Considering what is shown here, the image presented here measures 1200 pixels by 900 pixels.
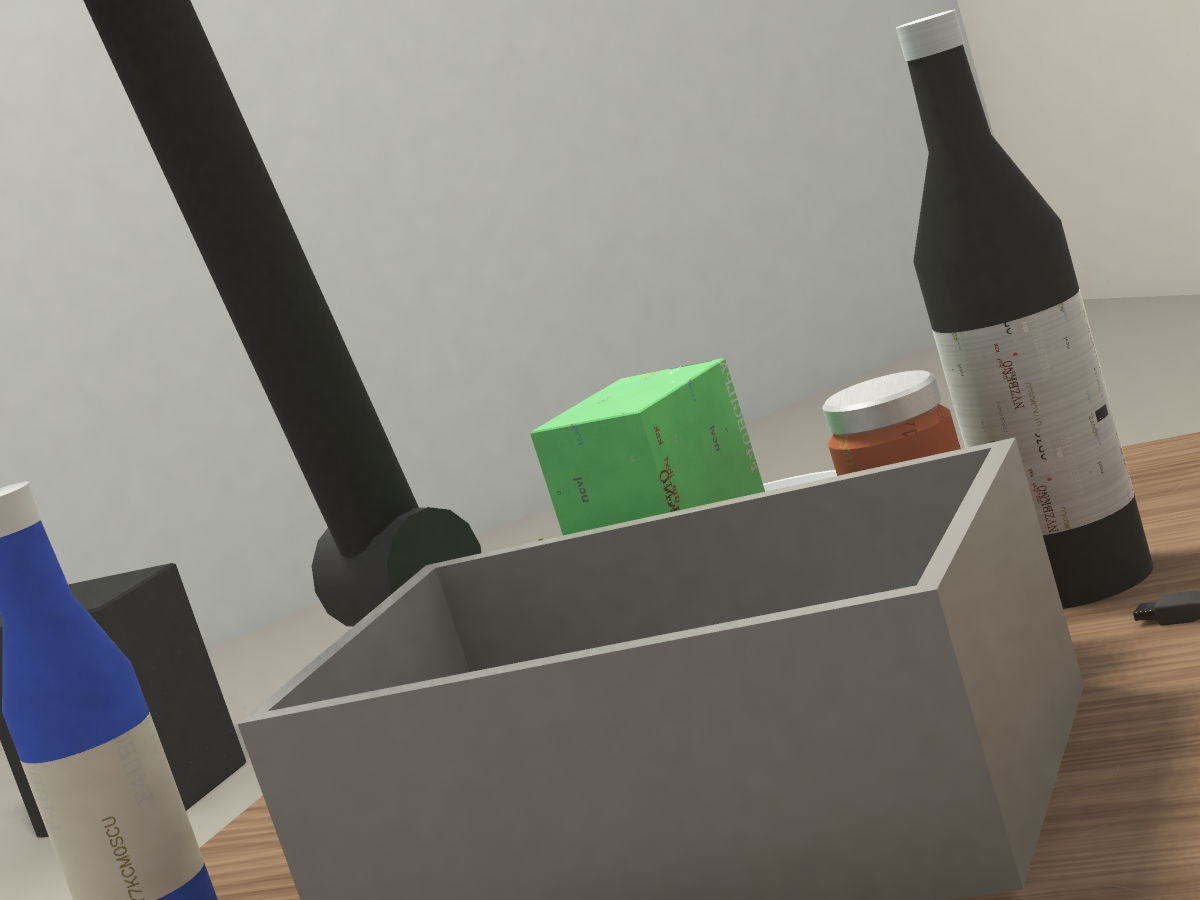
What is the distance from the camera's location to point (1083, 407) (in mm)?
1074

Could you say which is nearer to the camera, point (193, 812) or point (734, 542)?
point (734, 542)

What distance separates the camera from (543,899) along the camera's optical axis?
0.868 metres

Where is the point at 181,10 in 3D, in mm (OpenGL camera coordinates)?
(-213, 224, -1103)

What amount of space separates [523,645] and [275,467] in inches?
136.73

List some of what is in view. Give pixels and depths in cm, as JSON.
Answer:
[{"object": "plug", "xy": [1171, 608], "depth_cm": 101.9}]

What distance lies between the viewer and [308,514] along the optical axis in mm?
4507

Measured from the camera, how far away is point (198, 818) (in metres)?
3.326

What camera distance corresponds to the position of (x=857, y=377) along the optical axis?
16.748ft

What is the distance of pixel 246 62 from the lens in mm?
4414

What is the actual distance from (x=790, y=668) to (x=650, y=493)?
0.245 meters

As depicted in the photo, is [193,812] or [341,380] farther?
[193,812]

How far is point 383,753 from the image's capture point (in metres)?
0.873

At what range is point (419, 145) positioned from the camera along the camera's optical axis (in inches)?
180.71

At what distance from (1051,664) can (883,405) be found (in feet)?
0.492

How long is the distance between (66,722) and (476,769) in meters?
0.200

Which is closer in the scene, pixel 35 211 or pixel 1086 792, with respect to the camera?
pixel 1086 792

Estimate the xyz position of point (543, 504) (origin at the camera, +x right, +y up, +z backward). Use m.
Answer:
(-0.124, -0.120, -4.750)
